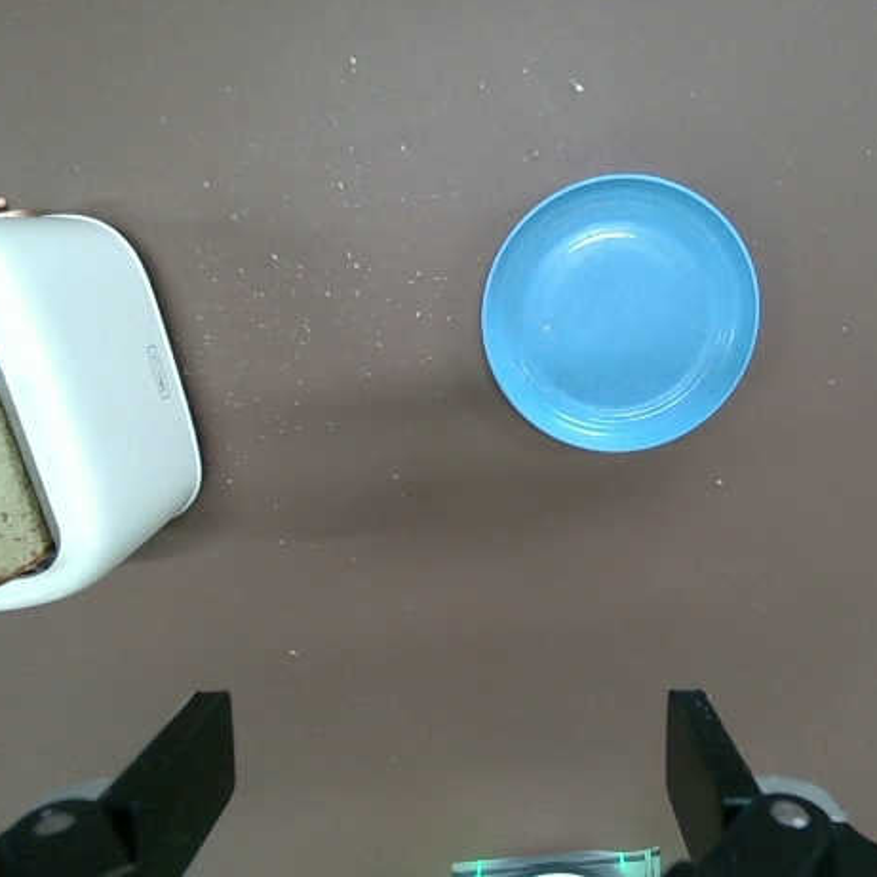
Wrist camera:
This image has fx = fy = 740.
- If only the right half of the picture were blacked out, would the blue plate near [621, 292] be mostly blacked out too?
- yes
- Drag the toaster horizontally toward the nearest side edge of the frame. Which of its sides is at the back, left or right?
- right
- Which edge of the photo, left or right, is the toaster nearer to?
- left
